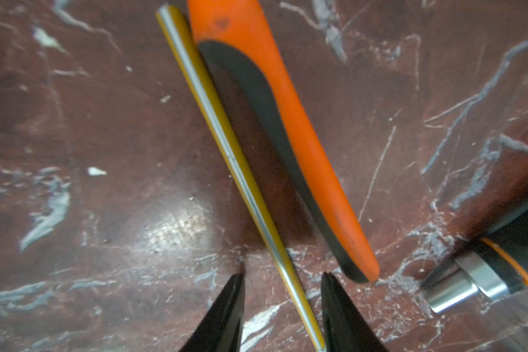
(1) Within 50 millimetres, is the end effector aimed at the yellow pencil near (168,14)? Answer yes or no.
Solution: No
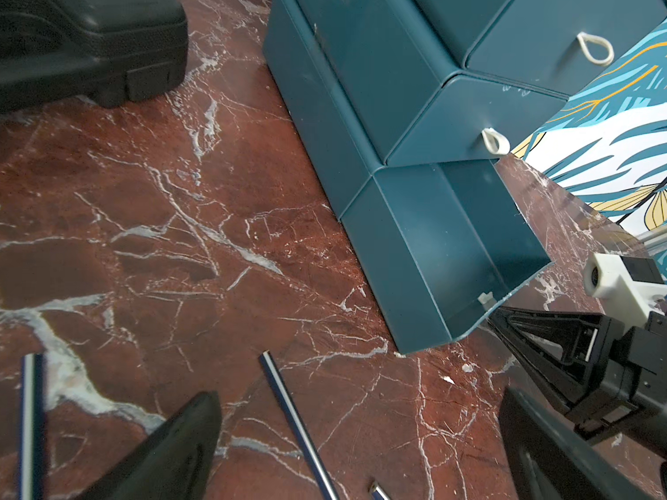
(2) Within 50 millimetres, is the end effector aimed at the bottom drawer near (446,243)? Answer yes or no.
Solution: No
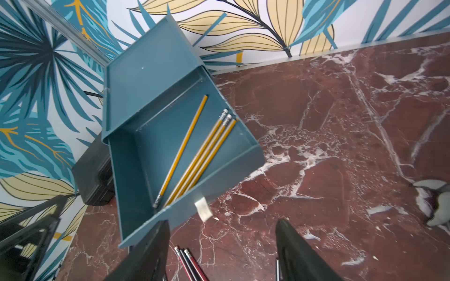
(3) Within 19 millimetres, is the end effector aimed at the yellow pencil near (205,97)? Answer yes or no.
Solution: No
